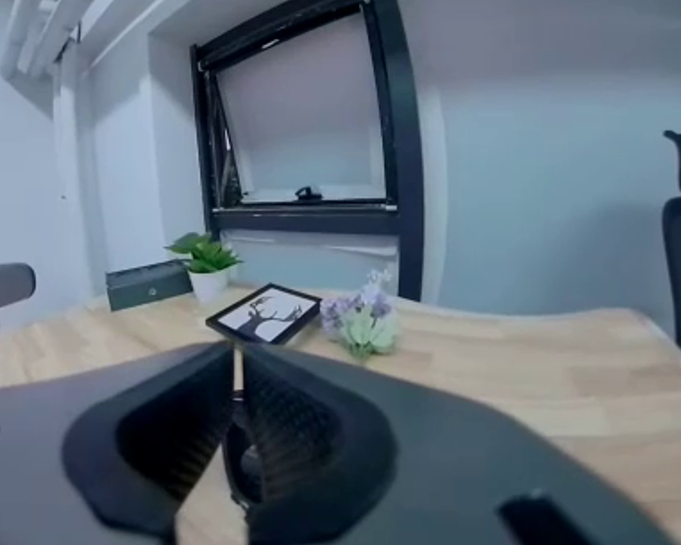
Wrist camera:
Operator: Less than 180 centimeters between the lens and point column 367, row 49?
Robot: Yes
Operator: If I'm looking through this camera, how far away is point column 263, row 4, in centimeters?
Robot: Approximately 71.5 centimeters
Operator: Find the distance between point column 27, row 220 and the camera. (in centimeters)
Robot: Approximately 90.5 centimeters
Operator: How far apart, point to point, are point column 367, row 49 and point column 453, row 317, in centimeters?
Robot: Approximately 91.3 centimeters
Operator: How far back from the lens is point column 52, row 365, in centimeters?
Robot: Approximately 33.2 centimeters
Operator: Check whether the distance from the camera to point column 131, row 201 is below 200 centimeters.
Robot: Yes
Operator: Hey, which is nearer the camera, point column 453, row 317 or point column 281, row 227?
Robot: Point column 453, row 317
